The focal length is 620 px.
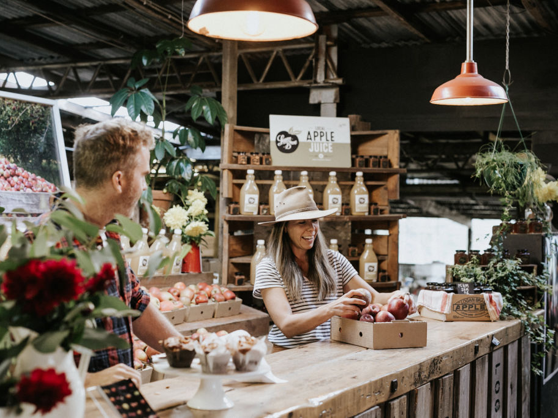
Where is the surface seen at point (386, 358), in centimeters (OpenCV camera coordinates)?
(41, 58, 239)

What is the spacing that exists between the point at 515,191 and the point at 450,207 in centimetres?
1294

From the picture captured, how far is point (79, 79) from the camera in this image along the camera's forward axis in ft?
25.4

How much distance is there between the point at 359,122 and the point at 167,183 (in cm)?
183

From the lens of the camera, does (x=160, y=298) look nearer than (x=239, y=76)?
Yes

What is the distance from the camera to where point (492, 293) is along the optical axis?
3377 millimetres

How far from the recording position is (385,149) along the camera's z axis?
5.19 meters

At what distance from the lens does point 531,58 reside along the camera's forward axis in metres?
5.88

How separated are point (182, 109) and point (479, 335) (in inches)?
296

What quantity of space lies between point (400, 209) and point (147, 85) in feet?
36.3

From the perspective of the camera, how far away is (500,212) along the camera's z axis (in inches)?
608

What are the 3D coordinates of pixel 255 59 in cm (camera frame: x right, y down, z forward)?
(-27, -170, 703)

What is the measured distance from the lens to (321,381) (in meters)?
2.02

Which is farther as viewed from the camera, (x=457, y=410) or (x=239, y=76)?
(x=239, y=76)

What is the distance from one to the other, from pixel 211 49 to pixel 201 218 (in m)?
2.89

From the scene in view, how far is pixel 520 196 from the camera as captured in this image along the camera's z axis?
432 centimetres

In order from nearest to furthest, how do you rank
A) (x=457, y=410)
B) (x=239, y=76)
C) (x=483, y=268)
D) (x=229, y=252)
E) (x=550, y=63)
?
1. (x=457, y=410)
2. (x=483, y=268)
3. (x=229, y=252)
4. (x=550, y=63)
5. (x=239, y=76)

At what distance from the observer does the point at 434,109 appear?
244 inches

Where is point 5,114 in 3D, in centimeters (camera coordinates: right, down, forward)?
(-146, -50, 327)

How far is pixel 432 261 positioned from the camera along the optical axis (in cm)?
1819

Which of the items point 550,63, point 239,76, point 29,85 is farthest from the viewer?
point 29,85

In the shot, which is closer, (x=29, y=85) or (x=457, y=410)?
(x=457, y=410)

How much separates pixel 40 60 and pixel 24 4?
228cm
